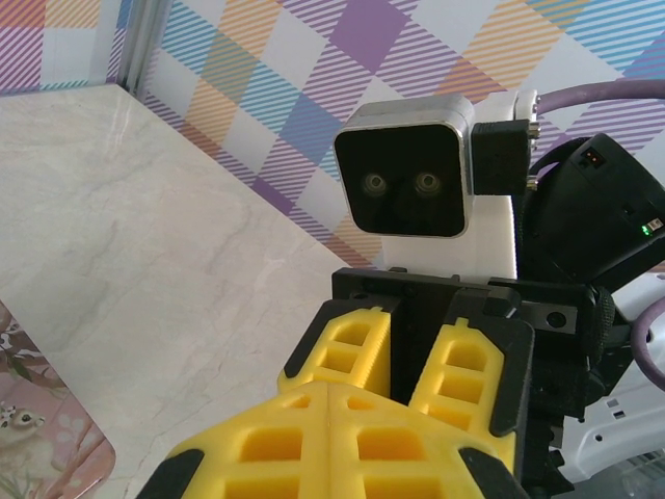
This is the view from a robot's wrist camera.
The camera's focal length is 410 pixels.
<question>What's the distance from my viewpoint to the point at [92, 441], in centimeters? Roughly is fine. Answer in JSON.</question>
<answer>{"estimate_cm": 25}</answer>
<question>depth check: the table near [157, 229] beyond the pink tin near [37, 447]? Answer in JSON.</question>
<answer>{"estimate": true}</answer>
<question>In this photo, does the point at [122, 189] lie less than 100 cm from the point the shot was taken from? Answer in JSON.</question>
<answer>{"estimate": true}</answer>
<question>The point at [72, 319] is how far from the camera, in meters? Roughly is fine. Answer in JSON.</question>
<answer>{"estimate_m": 0.39}</answer>
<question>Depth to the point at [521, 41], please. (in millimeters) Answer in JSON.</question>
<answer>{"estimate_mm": 529}</answer>
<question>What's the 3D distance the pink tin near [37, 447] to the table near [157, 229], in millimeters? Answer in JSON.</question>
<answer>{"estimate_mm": 320}</answer>
